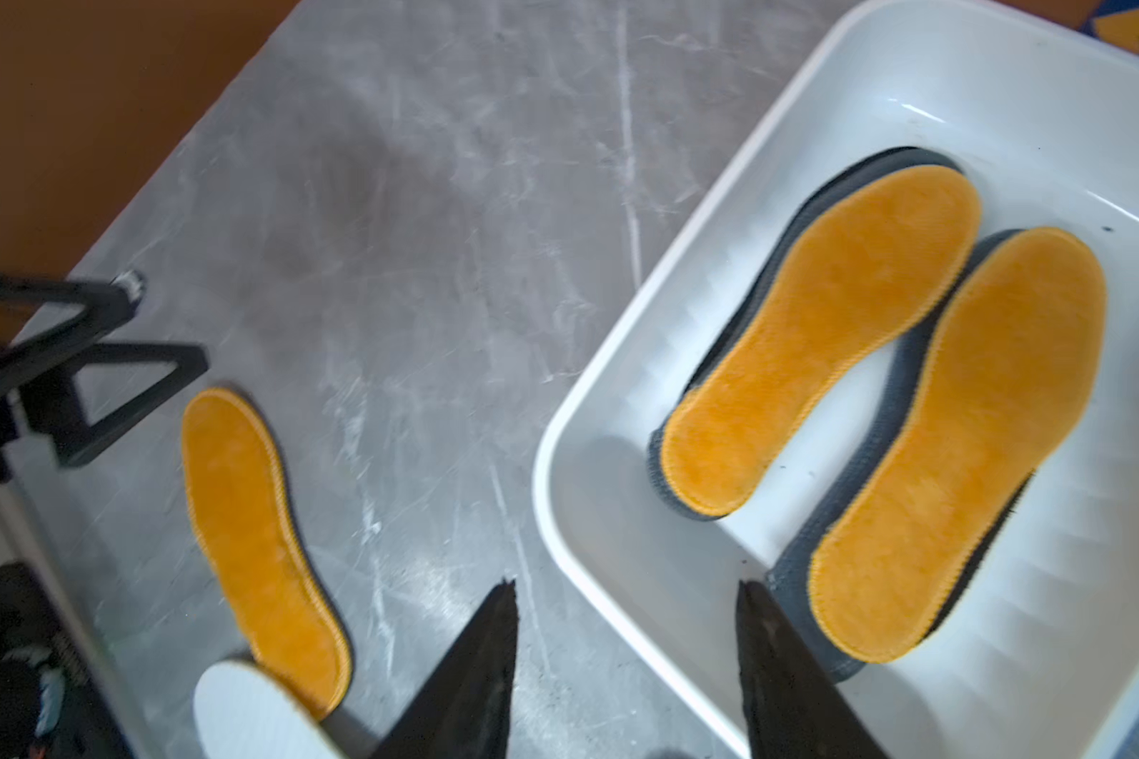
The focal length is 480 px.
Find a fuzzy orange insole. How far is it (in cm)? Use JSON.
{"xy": [1010, 368], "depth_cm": 25.1}
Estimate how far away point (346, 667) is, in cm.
30.9
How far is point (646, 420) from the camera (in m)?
0.308
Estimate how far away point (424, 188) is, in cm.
39.0
